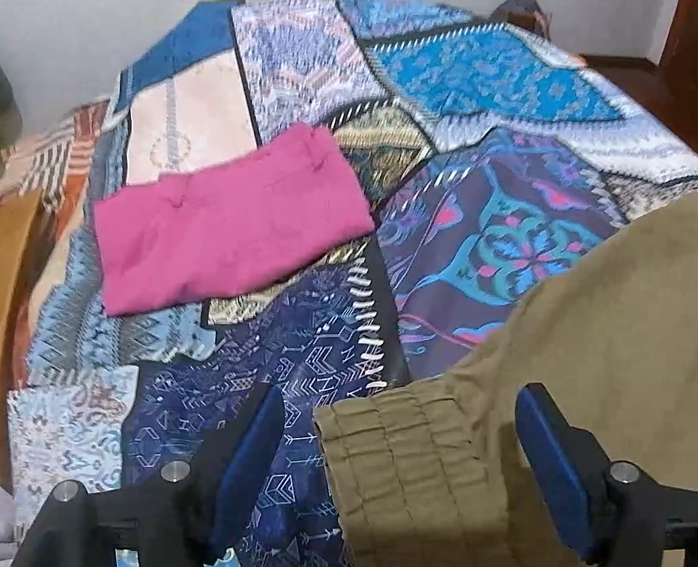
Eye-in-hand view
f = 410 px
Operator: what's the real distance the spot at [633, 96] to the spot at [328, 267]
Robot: 1.976 m.
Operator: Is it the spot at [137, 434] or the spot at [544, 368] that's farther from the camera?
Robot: The spot at [137, 434].
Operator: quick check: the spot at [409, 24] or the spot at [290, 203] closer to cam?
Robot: The spot at [290, 203].
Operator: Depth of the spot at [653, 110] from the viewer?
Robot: 1.384 m.
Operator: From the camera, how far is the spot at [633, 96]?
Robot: 1.446 m.
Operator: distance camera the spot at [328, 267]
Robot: 0.303 m.
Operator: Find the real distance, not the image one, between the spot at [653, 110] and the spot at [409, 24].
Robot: 1.617 m.
